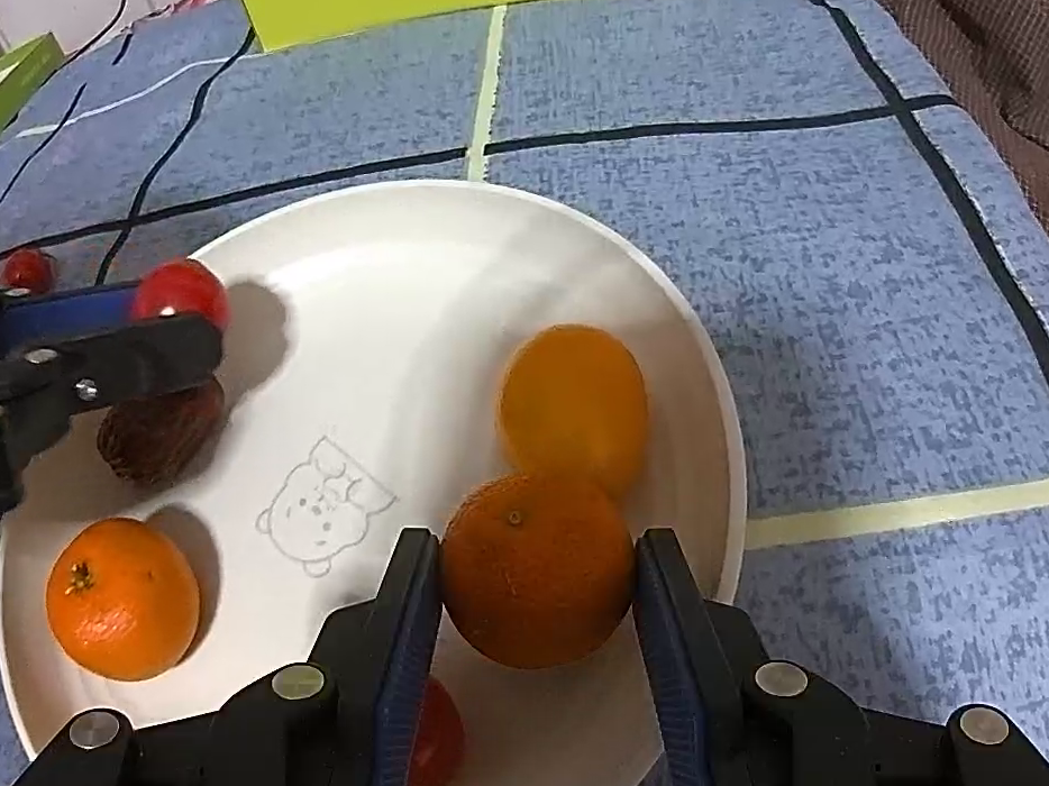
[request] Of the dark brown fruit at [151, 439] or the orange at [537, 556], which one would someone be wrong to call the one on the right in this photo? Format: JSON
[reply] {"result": "the dark brown fruit"}
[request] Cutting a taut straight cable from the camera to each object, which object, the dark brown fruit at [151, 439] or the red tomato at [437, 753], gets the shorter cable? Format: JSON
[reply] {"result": "the red tomato"}
